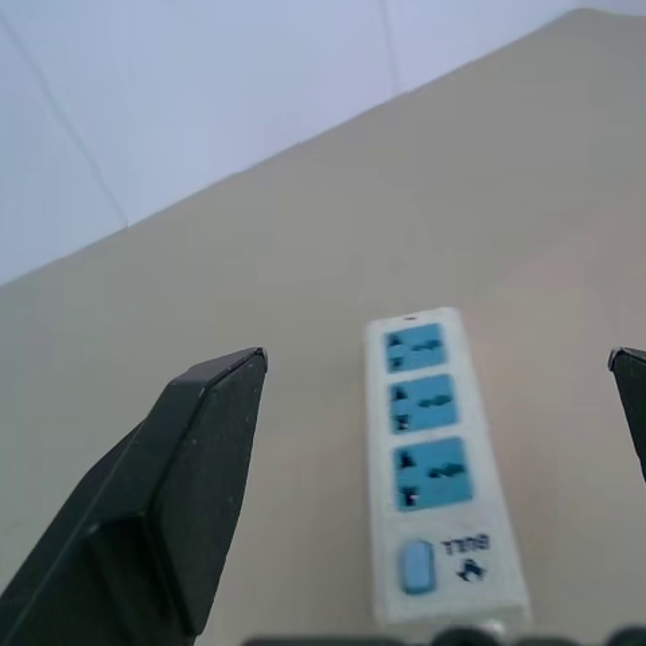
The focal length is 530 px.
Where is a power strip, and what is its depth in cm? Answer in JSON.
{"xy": [447, 564], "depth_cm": 19.3}
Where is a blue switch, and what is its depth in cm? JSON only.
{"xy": [417, 552], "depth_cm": 19.8}
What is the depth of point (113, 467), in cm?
6.3
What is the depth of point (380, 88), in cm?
66.0
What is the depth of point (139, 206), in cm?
56.6
